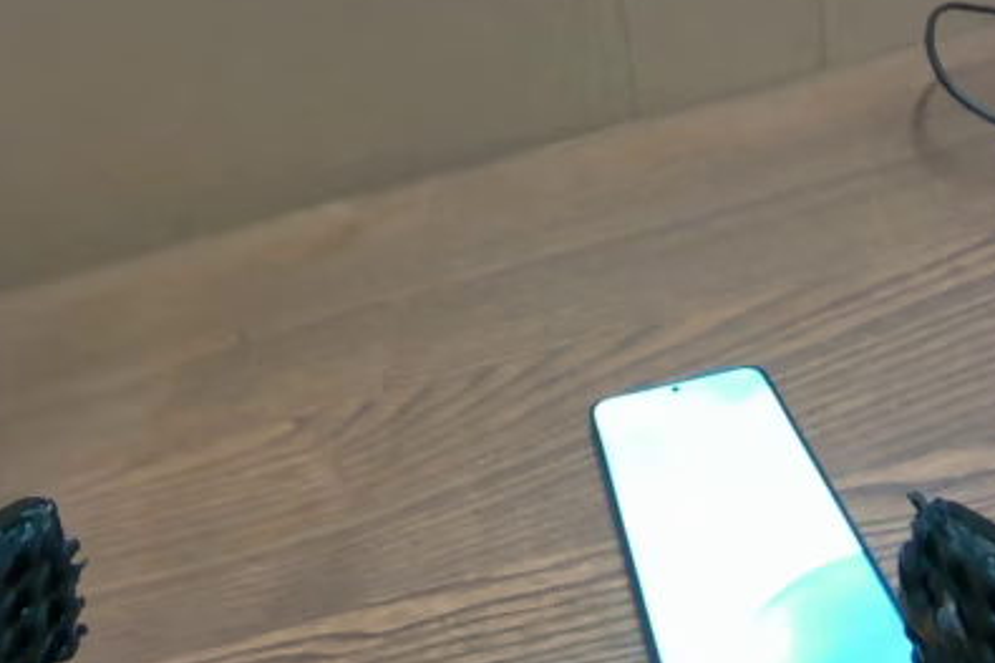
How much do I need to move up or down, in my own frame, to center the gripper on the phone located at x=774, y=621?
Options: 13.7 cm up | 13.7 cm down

13.7 cm down

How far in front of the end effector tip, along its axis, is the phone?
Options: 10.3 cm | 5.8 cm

10.3 cm

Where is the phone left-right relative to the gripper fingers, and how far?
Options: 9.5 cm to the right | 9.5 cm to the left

9.5 cm to the right

